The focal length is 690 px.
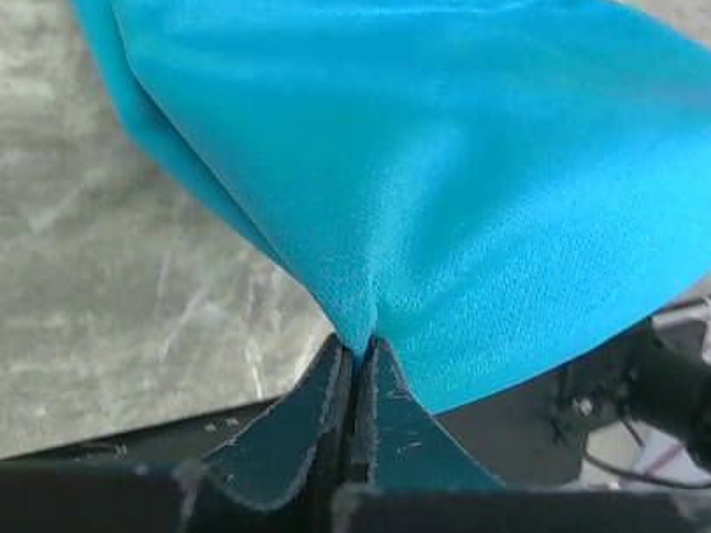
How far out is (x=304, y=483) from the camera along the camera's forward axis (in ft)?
0.234

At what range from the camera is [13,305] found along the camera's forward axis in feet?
0.842

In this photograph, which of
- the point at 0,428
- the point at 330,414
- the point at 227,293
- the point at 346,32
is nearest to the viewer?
the point at 330,414

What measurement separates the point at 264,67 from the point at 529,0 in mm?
133

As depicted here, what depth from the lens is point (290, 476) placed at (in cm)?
7.6

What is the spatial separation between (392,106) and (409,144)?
2.2 centimetres

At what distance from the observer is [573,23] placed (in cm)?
26.8

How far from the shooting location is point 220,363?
315 mm

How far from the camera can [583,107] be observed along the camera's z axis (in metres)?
0.204

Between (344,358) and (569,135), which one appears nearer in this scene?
(344,358)

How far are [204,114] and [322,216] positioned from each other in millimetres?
66

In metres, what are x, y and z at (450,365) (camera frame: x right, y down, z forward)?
(0.023, 0.024, 0.162)

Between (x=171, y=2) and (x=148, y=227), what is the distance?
0.300ft

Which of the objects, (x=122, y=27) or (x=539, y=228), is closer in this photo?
(x=539, y=228)

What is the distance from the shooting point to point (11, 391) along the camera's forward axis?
264mm

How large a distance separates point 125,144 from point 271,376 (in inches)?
5.10

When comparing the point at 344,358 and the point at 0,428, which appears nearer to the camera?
the point at 344,358

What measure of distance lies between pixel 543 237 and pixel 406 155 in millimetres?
42

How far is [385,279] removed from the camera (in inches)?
6.00

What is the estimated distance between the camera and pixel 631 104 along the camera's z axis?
207mm

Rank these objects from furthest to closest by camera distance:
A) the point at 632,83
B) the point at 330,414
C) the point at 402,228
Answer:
1. the point at 632,83
2. the point at 402,228
3. the point at 330,414

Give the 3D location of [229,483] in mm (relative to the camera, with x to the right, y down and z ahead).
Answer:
(-13, 22, 71)

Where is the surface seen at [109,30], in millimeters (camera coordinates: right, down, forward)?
(-81, -78, 231)
